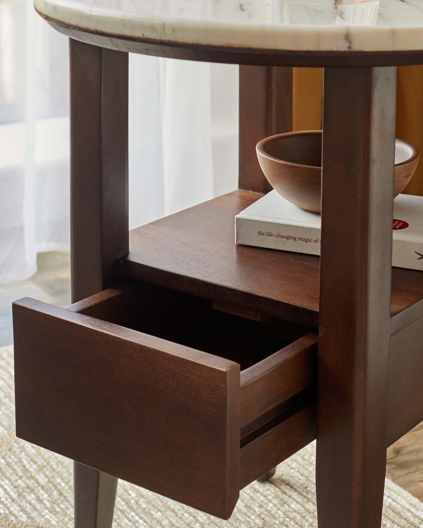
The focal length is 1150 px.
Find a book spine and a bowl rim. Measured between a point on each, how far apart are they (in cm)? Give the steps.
Book spine: pixel (277, 235), depth ≈ 107.2 cm
Bowl rim: pixel (309, 133), depth ≈ 114.5 cm
Difference in the image plane ≈ 11.0 cm
Depth difference = 114.5 − 107.2 = 7.3 cm
Total distance = √(difference in the image plane² + depth difference²) = √(11.0² + 7.3²) = 13.2 cm
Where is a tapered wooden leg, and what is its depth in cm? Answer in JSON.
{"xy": [261, 116], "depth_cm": 119.5}
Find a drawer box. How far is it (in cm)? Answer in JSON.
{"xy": [163, 390], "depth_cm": 89.1}
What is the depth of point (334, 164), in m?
0.883
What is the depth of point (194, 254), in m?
1.064
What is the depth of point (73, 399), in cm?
94.3
